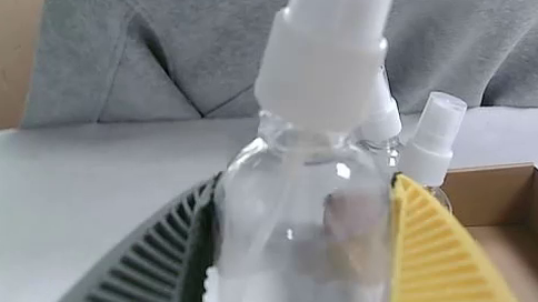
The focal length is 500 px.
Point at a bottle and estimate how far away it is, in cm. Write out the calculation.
Pixel: (427, 154)
Edge pixels: (405, 146), (451, 152)
Size in pixels = sqrt((451 - 405)^2 + (152 - 146)^2) = 46 px
Physical size: about 2.2 cm
Distance = focal length * physical size / size in pixels = 500 * 2.2 / 46 = 23.9 cm
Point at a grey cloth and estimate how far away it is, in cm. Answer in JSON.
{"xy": [148, 38], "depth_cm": 38.8}
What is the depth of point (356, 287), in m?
0.10
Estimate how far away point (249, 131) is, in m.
0.50
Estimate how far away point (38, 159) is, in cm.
46.1
